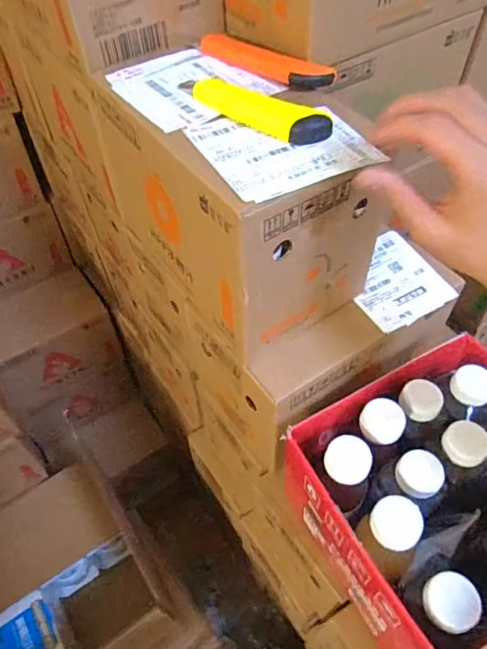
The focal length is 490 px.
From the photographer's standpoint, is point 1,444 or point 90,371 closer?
point 1,444

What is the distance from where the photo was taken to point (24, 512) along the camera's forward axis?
0.966m

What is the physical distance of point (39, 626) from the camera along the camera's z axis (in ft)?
2.766

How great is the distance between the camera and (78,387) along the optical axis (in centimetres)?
112.4

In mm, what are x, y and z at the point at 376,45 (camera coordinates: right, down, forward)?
(134, -281, 488)

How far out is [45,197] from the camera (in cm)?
95.3

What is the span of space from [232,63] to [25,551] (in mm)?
953

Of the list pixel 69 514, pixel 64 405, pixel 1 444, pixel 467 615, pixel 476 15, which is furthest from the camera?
pixel 64 405

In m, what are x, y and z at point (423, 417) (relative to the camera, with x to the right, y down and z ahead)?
(0.177, 0.091, 0.476)

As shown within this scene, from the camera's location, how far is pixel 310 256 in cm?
42.3

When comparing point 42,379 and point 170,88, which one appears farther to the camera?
point 42,379

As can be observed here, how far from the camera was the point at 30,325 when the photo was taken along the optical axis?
109.3 cm

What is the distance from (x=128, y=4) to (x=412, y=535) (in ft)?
1.787

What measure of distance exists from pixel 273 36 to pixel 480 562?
54.7cm

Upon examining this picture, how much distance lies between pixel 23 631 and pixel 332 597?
60.4cm

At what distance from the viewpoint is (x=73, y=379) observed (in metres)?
1.107

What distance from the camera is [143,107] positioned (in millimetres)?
429

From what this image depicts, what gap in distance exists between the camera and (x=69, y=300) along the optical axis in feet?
3.673

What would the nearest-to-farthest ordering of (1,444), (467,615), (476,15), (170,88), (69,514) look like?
(467,615) < (170,88) < (476,15) < (1,444) < (69,514)

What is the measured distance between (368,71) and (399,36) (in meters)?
0.043

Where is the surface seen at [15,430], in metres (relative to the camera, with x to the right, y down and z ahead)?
(-0.396, 0.185, 0.842)

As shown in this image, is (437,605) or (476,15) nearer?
(437,605)

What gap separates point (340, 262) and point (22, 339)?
2.847 feet
